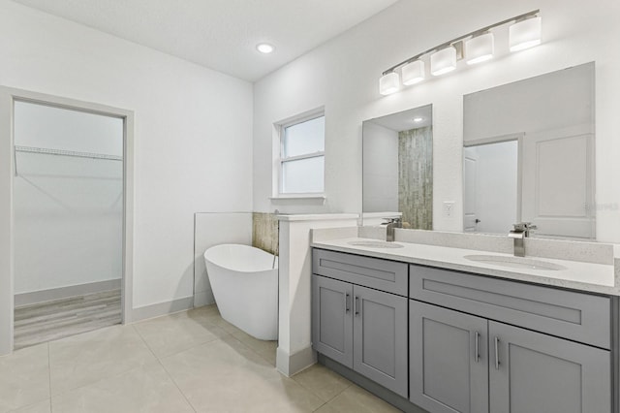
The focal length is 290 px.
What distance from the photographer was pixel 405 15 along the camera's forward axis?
87.1 inches

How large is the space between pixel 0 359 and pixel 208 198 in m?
2.06

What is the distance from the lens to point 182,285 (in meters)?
3.20

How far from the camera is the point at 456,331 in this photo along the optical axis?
53.5 inches

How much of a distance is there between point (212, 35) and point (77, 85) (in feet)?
4.13

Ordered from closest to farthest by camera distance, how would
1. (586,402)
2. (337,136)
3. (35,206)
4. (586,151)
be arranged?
(586,402) → (586,151) → (337,136) → (35,206)

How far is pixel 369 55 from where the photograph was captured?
2.46 m

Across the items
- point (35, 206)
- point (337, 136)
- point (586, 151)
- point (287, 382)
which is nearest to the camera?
point (586, 151)

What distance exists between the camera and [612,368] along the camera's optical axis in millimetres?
989

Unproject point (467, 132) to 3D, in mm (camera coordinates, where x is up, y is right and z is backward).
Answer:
(483, 1026, -1910)

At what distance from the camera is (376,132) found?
2.42 m

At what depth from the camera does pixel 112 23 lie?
2.56m

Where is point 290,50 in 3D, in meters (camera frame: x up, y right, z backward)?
(1.60, -0.20, -3.01)

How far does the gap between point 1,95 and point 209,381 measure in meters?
2.63

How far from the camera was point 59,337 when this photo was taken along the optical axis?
2480 mm

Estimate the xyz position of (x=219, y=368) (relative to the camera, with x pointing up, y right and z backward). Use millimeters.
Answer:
(-1122, -626, -2025)

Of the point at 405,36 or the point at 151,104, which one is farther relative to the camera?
the point at 151,104

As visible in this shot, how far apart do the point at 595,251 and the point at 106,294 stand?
15.1 feet

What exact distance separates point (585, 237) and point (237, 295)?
2.39m

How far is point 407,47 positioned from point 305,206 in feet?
5.49

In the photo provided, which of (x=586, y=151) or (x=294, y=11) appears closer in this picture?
(x=586, y=151)

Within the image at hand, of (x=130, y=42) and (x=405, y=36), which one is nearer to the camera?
(x=405, y=36)

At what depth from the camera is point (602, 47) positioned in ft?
4.76
